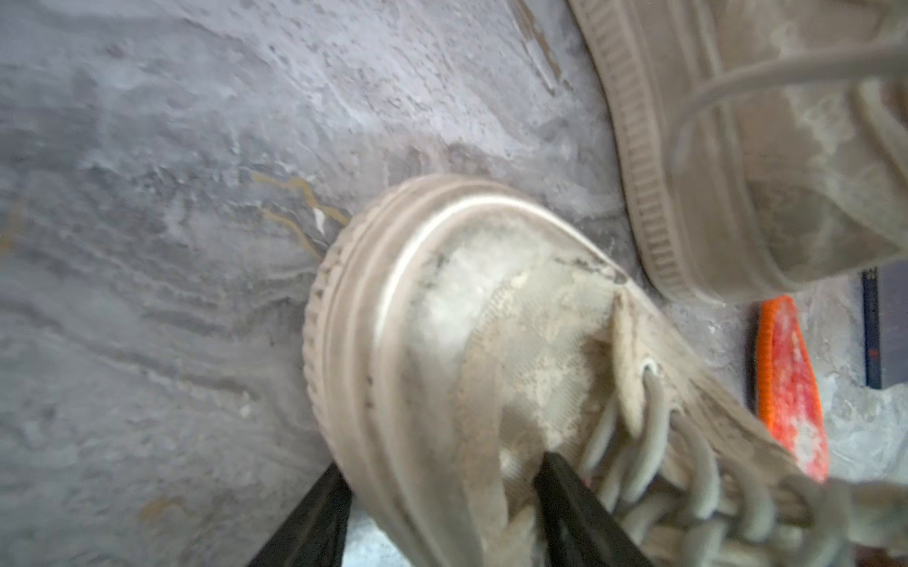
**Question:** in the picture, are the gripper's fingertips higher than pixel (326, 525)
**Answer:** Yes.

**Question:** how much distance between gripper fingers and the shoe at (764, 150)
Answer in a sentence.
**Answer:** I estimate 14.6 centimetres.

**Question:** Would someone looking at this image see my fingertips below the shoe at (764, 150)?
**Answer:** Yes.

